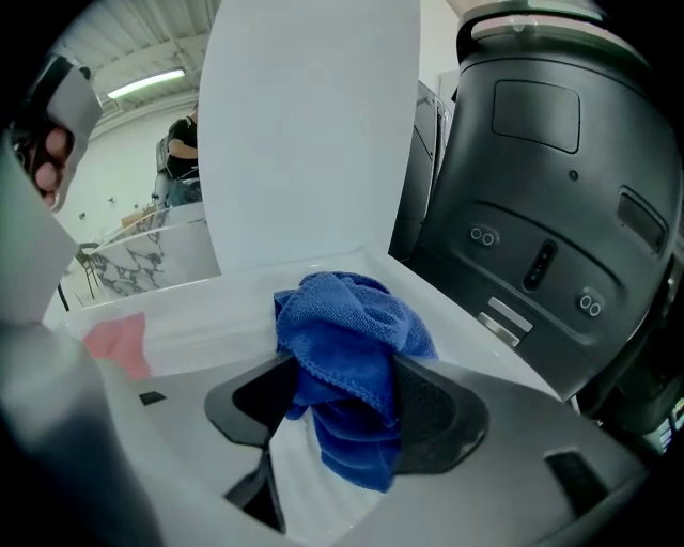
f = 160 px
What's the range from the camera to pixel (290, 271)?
0.177 meters

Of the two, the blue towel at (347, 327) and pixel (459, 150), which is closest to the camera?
the blue towel at (347, 327)

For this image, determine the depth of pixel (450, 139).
0.250 meters

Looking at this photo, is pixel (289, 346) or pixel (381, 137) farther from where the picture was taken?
pixel (381, 137)

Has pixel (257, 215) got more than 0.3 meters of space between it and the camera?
no

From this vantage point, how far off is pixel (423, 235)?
0.375 meters

